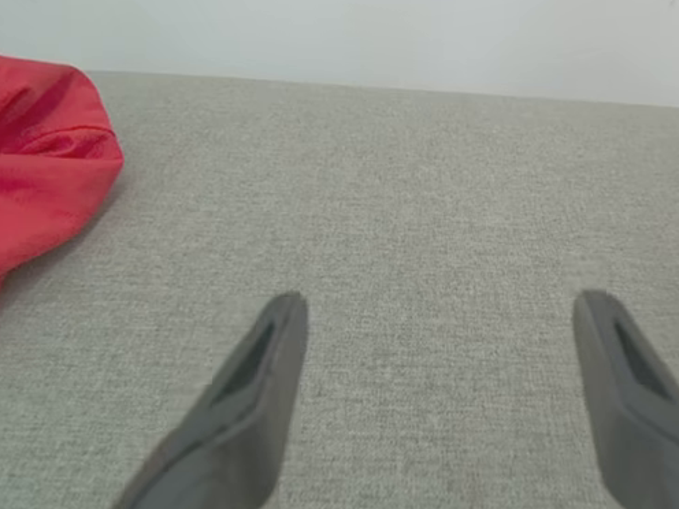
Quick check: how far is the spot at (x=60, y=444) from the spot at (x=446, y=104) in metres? 0.286
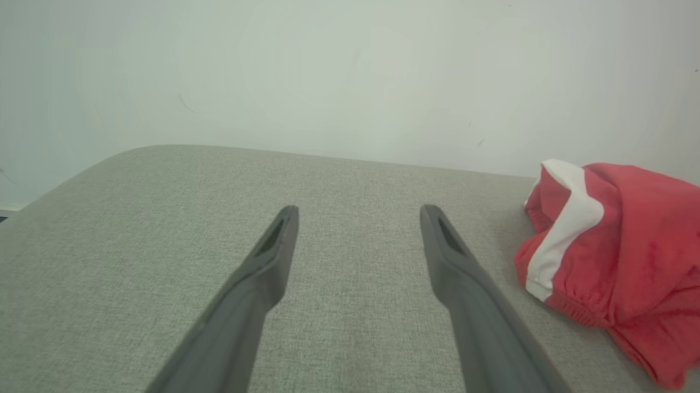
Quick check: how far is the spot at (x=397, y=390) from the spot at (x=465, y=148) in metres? 0.532
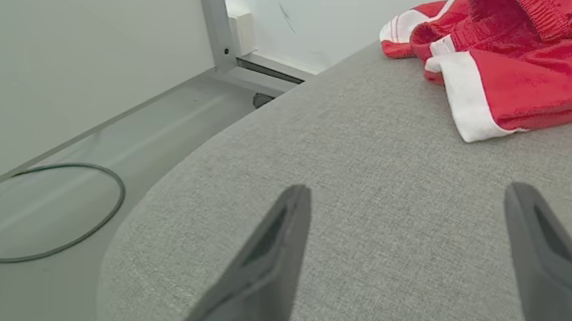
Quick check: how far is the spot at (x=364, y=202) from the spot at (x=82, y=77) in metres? 0.672
